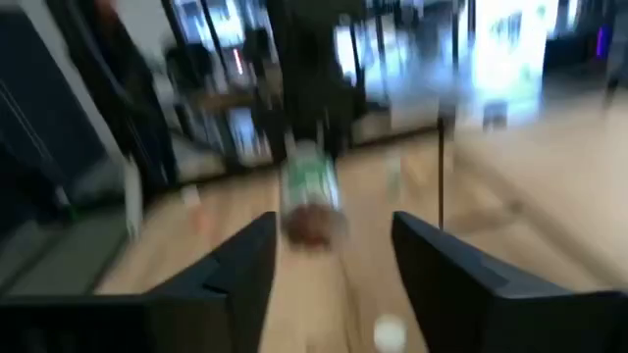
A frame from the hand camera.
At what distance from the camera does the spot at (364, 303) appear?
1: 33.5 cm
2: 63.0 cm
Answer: 1
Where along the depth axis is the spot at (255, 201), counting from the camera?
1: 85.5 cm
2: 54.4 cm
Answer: 2
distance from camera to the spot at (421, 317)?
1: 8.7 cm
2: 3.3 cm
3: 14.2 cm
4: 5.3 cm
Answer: 1
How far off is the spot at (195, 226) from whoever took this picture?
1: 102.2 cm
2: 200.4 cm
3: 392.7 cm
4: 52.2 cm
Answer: 4
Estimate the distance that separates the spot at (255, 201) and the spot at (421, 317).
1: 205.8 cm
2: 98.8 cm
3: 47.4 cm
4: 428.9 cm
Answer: 3
